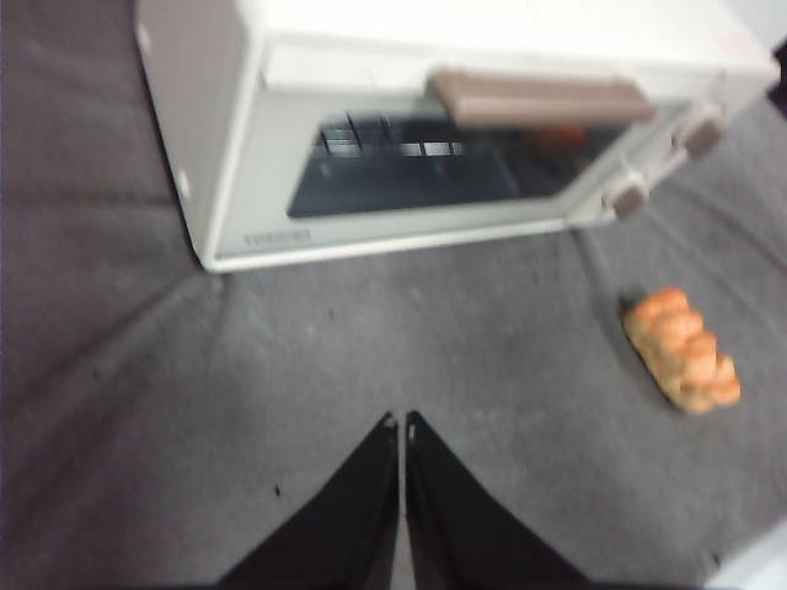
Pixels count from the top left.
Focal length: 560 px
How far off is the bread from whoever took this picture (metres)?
0.436 meters

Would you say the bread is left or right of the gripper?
Right

